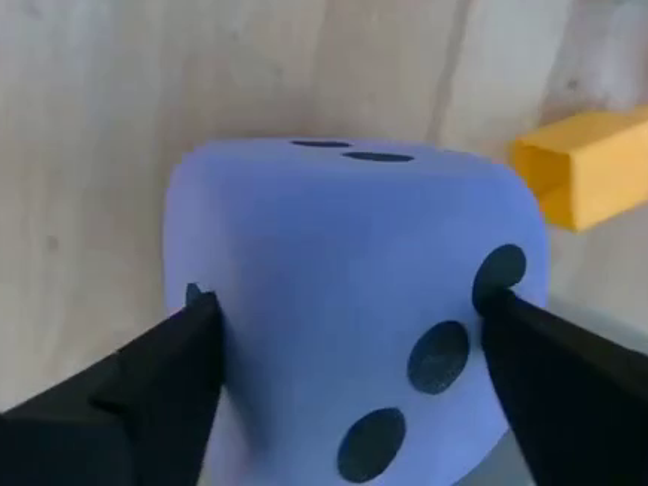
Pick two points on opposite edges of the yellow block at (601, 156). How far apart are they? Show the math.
True size ≈ 3.6 cm
Edge pixels: (582, 114), (625, 209)
Size in pixels = √((625 - 582)² + (209 - 114)²) = 104 px
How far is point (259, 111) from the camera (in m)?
0.14
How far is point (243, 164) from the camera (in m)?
0.10
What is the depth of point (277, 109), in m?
0.14
